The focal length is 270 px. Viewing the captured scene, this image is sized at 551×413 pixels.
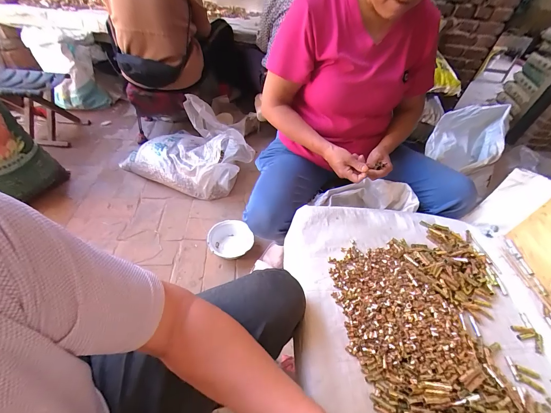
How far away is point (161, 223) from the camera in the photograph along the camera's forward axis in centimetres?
110.9

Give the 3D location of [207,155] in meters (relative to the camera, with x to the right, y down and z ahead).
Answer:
(-0.301, -0.225, 1.176)

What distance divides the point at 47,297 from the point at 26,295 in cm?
1.6

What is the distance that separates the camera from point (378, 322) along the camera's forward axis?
491mm

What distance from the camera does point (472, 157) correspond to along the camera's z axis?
122.5cm

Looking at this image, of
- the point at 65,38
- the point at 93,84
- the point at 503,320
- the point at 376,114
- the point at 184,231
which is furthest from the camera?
the point at 93,84

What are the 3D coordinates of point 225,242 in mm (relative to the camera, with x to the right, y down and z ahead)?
(-206, 146, 1092)

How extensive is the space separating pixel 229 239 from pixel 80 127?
42.04 inches

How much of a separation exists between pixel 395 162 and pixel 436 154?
0.426 m

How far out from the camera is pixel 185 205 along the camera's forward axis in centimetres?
117.9

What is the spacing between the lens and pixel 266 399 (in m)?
0.319

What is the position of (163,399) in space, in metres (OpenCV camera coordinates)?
(-0.160, 0.275, 0.381)

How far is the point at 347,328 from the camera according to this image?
0.501 metres

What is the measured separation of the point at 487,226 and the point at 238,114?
1416 mm

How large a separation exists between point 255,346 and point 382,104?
693mm

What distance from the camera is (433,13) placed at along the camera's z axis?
0.672 metres

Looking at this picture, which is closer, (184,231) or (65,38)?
(184,231)

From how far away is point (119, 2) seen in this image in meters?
0.923

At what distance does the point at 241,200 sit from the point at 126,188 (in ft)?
1.742

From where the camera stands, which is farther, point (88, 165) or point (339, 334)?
point (88, 165)

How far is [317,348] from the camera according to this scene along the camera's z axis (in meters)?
0.474

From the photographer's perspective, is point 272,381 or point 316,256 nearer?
point 272,381

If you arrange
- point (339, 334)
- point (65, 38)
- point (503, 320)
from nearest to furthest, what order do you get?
1. point (339, 334)
2. point (503, 320)
3. point (65, 38)
